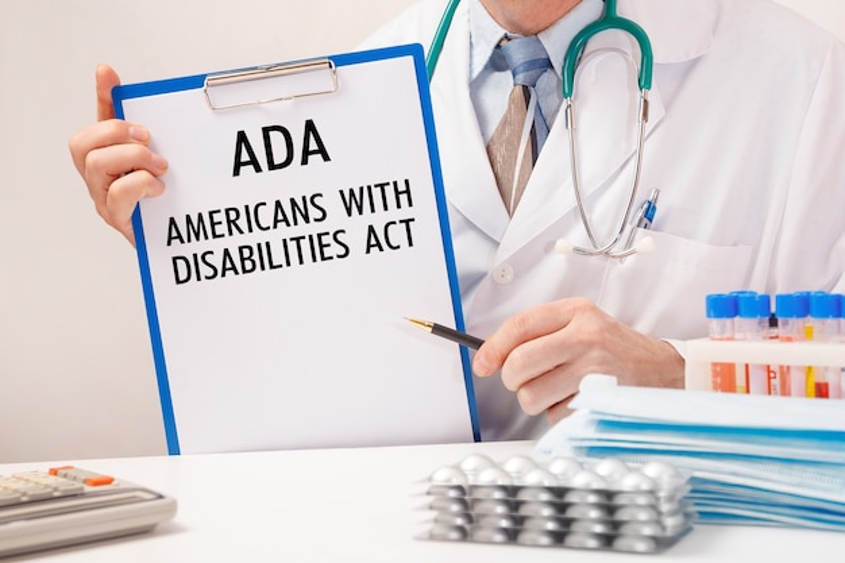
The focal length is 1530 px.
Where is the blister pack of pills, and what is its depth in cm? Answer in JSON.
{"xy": [559, 502], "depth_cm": 78.4}
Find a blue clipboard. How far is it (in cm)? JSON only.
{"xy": [323, 247], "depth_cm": 109.9}
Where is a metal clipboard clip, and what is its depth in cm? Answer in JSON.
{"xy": [270, 81], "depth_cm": 110.4}
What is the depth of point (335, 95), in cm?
110.3
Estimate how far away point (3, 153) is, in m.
1.583
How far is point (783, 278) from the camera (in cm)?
127.4
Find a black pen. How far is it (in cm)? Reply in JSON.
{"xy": [448, 334], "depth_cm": 107.9}
